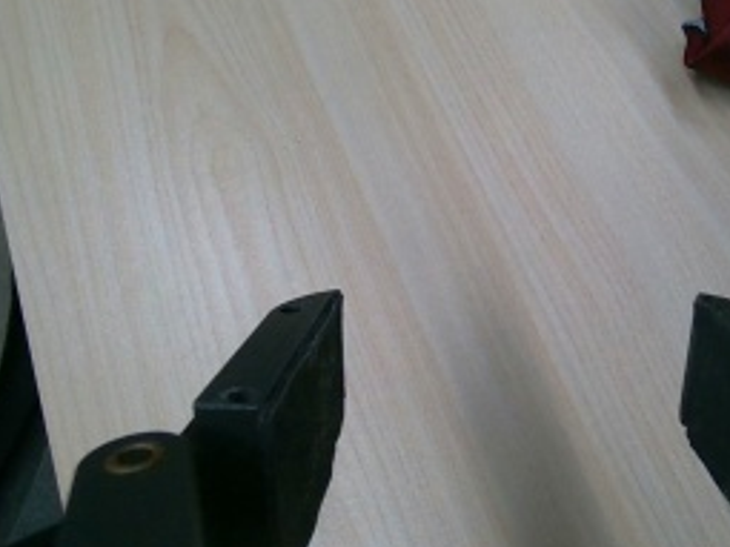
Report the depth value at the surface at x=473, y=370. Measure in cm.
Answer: 15.9cm.
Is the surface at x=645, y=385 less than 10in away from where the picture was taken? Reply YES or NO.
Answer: YES.
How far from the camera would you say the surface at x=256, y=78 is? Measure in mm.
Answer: 204mm.
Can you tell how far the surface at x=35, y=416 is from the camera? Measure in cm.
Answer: 28.2cm.
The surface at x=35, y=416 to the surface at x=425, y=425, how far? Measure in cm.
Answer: 19.8cm.
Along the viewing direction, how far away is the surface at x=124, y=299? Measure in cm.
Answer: 19.0cm.
